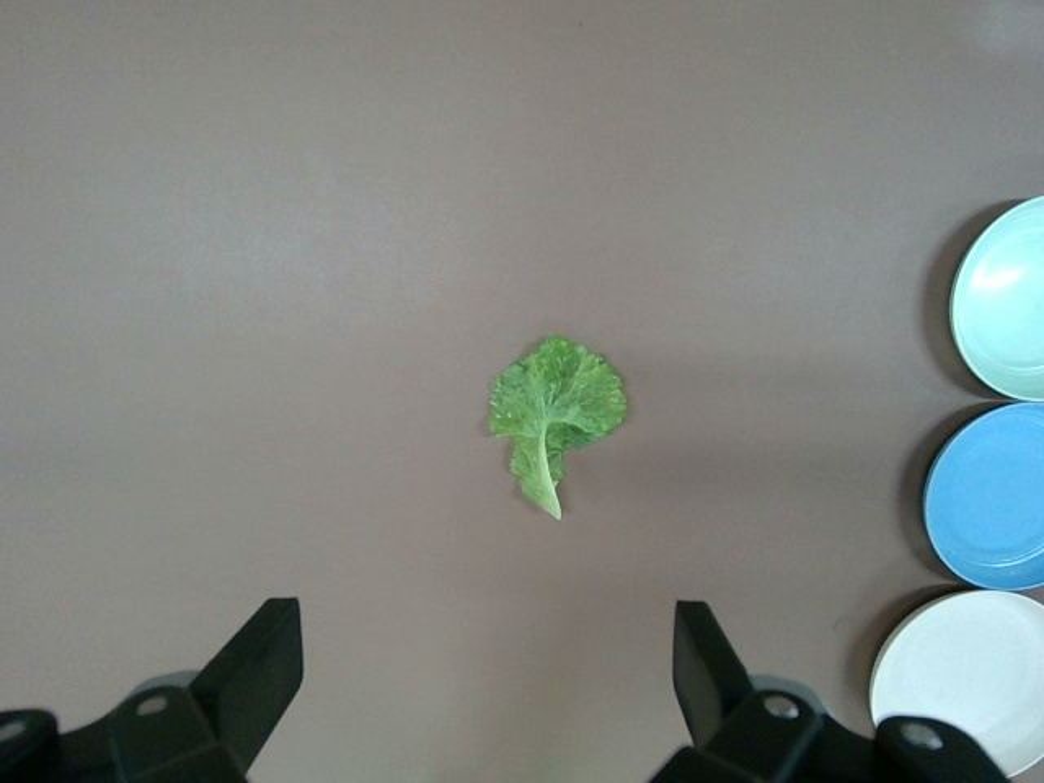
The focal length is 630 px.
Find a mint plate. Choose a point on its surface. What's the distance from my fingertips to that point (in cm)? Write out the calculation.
Where the fingertips would meet: pixel (487, 637), depth ~ 16.4 cm
Mint plate: pixel (1002, 294), depth ~ 61.4 cm
Forward = object depth - fingertip depth = 61.4 - 16.4 = 45.0 cm
Right of the fingertips ~ 47.6 cm
Down from the fingertips ~ -16.4 cm
Distance = sqrt(forward**2 + right**2 + down**2) = sqrt(45.0**2 + 47.6**2 + (-16.4)**2) = 67.5 cm
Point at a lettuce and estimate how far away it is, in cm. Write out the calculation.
Position in the image: (557, 406)
Edges: (512, 472), (591, 349)
Size in pixels = sqrt((591 - 512)**2 + (472 - 349)**2) = 146 px
True size ~ 14.5 cm
Distance = focal length * true size / size in pixels = 630 * 14.5 / 146 = 62.6 cm
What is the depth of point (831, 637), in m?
0.676
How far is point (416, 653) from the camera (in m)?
0.660
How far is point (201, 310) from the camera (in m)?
0.597
